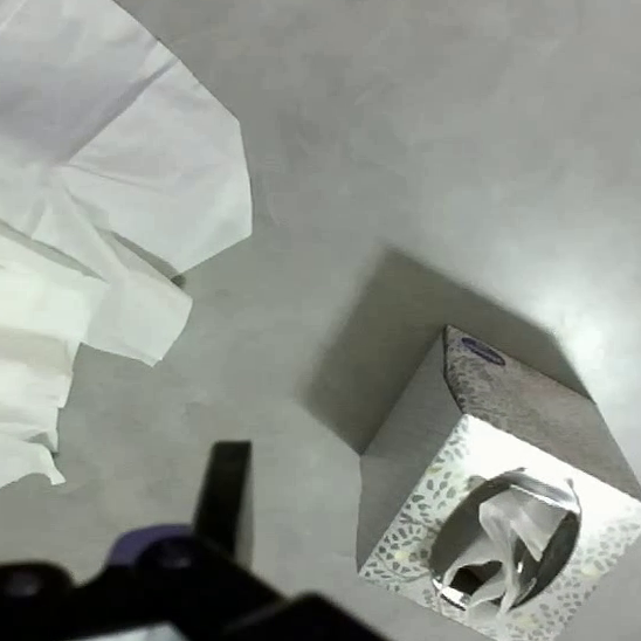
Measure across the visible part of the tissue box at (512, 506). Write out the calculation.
Real size ≈ 16.2 cm
Endpoints: (376, 435), (616, 561)
Apparent size = √((616 − 376)² + (561 − 435)²) = 271 px
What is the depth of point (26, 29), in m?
0.479
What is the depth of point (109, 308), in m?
0.520
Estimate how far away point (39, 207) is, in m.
0.487
